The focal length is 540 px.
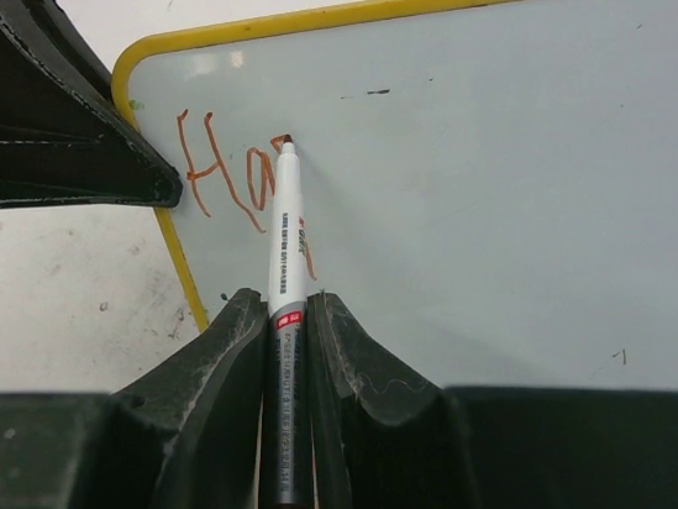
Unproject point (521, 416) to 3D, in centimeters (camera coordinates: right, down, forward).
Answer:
(1.1, 1.0, 3.3)

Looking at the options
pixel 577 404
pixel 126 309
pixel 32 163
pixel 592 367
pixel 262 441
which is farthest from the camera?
pixel 126 309

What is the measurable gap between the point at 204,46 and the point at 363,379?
0.138 metres

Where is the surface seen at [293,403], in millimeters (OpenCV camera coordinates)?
(-10, 30, 110)

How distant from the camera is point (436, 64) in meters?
0.175

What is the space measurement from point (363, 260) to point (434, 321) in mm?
43

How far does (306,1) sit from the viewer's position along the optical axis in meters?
0.480

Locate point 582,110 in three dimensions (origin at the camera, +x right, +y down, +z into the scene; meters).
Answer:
(0.079, -0.047, 0.179)

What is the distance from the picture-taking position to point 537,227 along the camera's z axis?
0.673 feet

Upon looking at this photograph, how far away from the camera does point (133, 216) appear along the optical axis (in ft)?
1.320

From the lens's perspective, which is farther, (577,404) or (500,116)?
(500,116)

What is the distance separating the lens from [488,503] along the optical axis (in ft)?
0.097

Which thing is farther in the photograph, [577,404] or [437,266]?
[437,266]

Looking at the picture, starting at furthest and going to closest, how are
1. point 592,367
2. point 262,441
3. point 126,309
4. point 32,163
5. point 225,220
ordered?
point 126,309 > point 592,367 > point 225,220 > point 32,163 > point 262,441

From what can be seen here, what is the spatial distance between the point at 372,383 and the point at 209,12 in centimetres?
50.2

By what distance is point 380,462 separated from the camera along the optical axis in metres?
0.047

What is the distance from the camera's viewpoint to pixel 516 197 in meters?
0.198

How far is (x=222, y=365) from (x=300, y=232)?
0.226 ft

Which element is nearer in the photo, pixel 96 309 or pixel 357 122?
pixel 357 122

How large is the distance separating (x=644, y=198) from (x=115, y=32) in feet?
1.630

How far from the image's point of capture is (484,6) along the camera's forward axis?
0.165 metres

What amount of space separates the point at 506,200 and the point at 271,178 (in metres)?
0.087

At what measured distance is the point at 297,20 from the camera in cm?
17.2
